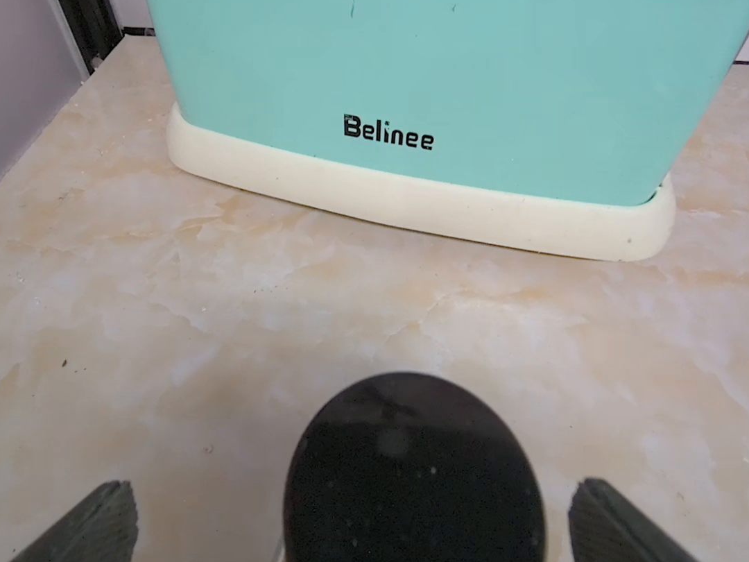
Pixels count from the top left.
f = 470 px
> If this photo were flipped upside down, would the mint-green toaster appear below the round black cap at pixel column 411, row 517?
yes
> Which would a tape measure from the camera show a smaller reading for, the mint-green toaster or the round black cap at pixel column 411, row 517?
the round black cap
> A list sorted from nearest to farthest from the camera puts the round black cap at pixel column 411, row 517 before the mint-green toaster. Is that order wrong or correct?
correct
